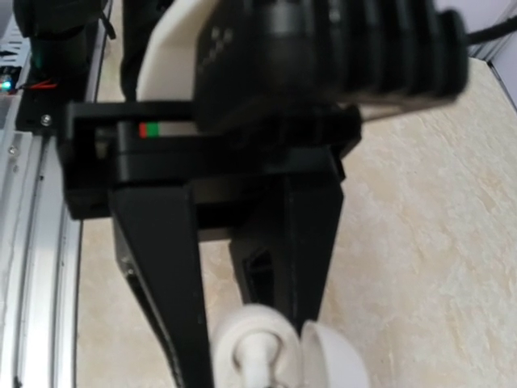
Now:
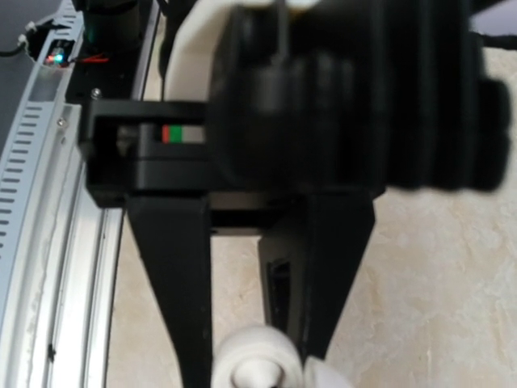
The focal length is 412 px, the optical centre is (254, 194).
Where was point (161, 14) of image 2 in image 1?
[108, 38]
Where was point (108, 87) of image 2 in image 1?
[58, 113]
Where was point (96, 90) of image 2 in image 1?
[46, 116]
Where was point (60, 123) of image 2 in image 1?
[11, 151]
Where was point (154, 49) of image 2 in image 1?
[103, 74]
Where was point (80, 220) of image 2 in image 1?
[37, 248]
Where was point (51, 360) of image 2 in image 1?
out of view
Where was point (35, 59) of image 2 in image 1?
out of view
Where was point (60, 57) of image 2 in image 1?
[7, 84]
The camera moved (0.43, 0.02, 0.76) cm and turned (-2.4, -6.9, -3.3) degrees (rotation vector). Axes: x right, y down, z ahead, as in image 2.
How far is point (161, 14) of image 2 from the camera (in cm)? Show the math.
Same point in image 1: (108, 38)
Lens distortion: too large to triangulate
Depth by eye ≈ 49.8 cm
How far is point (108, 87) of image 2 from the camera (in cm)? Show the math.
Same point in image 1: (58, 113)
Lens distortion: too large to triangulate
Depth by eye ≈ 42.0 cm
